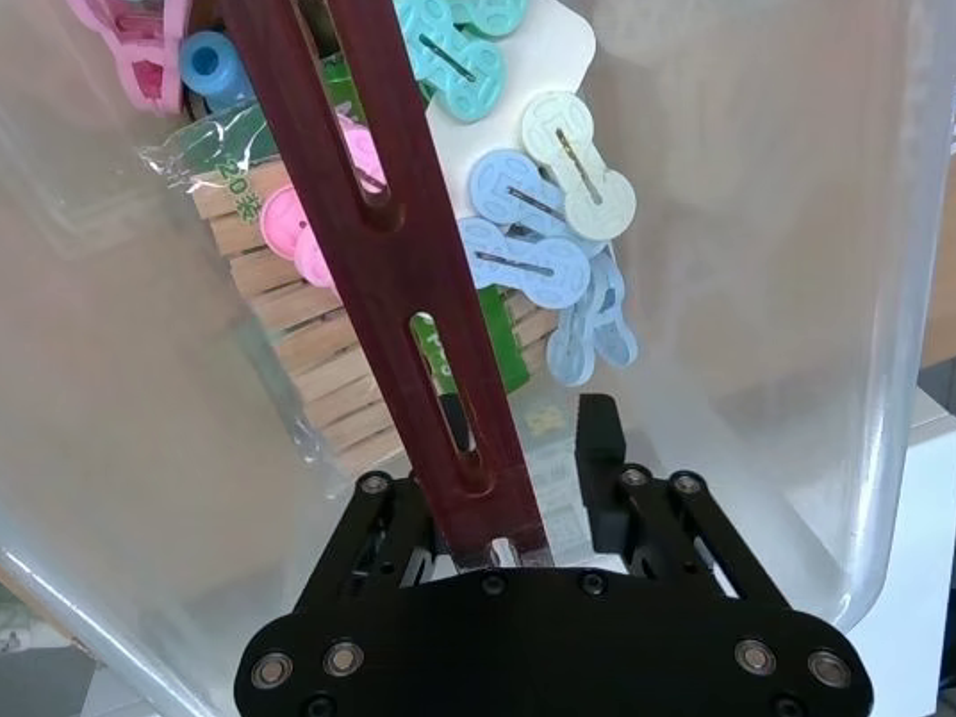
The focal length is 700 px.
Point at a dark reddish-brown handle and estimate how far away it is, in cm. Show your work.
Position in the image: (395, 252)
Edge pixels: (323, 250), (448, 198)
Size in the image = √((448 - 323)² + (250 - 198)²) = 135 px
Actual size ≈ 1.8 cm
Depth = focal length · actual size / size in the image = 700 · 1.8 / 135 = 9.3 cm
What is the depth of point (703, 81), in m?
0.266
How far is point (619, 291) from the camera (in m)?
0.277
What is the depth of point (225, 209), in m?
0.227
